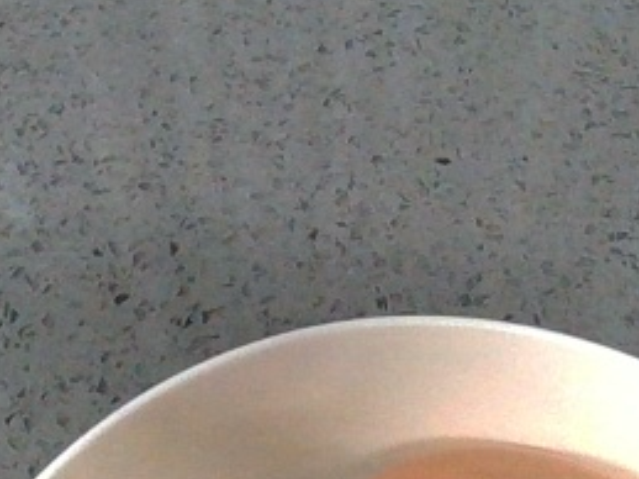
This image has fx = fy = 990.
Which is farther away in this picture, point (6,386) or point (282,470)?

point (6,386)

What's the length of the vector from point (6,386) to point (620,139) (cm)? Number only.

13.5

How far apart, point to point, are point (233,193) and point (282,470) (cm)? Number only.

8.9

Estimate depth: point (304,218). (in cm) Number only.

19.8

